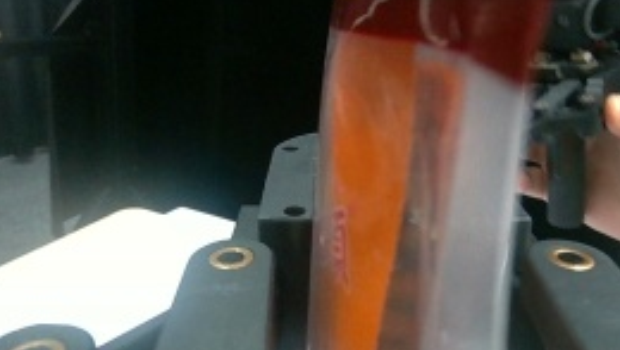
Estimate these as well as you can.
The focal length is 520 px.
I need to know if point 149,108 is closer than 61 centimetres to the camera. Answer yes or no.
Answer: no
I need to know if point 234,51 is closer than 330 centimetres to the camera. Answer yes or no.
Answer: yes
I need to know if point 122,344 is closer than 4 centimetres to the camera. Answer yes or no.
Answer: no
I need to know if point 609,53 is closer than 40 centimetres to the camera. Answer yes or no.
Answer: yes
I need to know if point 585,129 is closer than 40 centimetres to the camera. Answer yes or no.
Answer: yes
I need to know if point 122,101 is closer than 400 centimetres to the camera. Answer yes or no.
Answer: yes
